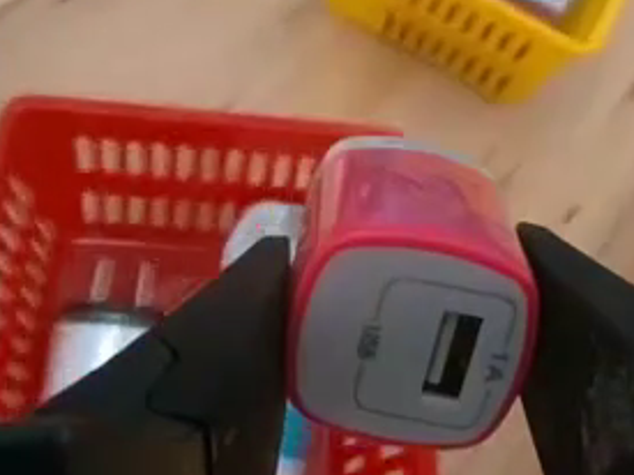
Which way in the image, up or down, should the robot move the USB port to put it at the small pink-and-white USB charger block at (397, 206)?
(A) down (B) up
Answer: B
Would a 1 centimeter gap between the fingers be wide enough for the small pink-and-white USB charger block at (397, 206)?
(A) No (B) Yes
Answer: A
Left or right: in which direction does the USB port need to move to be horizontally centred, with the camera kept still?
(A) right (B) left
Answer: B
